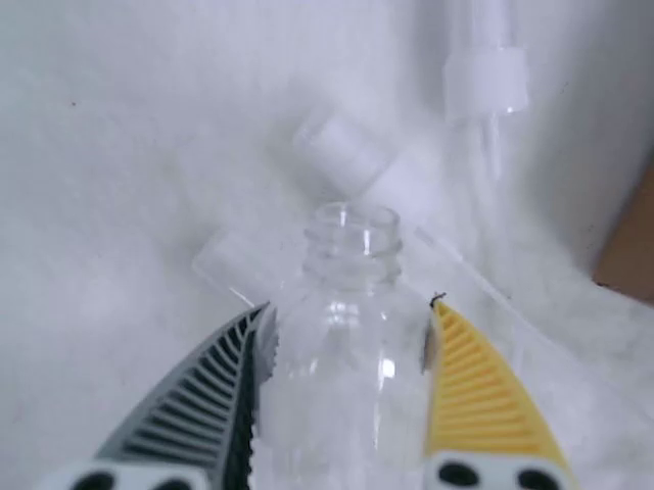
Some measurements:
pixel (493, 301) depth estimate (inches): 6
pixel (441, 168) camera depth (inches): 6
pixel (132, 398) depth (from camera) (inches): 6
